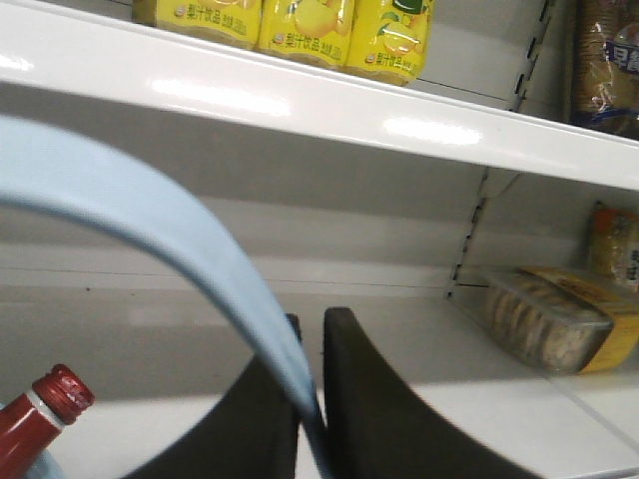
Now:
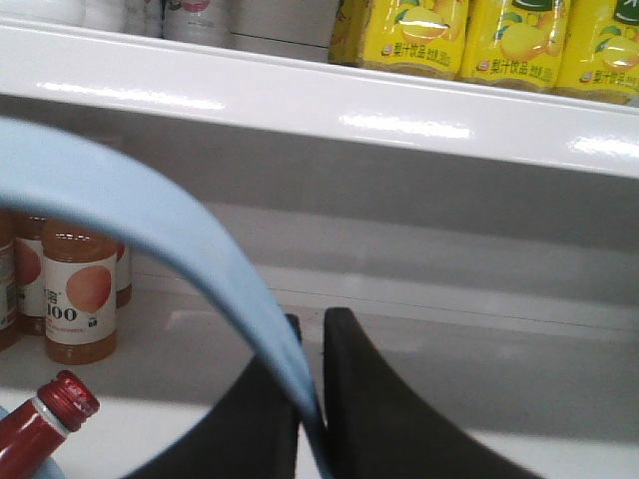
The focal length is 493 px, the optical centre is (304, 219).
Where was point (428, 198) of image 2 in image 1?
[254, 171]
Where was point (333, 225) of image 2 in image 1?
hidden
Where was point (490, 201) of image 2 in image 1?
[312, 174]
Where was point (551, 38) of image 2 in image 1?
[339, 17]
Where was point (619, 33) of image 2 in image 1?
[397, 19]
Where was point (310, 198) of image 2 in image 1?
hidden
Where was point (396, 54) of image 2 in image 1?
[190, 16]
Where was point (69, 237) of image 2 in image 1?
out of view
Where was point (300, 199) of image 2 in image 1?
hidden
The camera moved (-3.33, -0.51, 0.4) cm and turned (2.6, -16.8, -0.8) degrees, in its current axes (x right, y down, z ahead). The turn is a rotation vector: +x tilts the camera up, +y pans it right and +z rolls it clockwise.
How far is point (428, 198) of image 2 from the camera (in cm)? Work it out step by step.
In image 1: (254, 171)
Lens distortion: small
Corrected for the turn = (254, 171) rotated by (-2.6, 16.8, 0.8) degrees = (400, 193)
Disparity in x = 400 - 428 = -28 px
Pixels from centre = 400 - 304 = 96 px
Depth = (focal length · move right - pixels from centre · move ahead) / disparity = (493 · (-3.33) - 96 · 0.4) / (-28) = (-1641.69 - 38.4) / (-28) = -1680.09 / (-28) = 60.0 cm
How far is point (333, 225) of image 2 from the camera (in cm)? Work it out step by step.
In image 1: hidden, so can't triangulate
Depth ≈ 61.7 cm
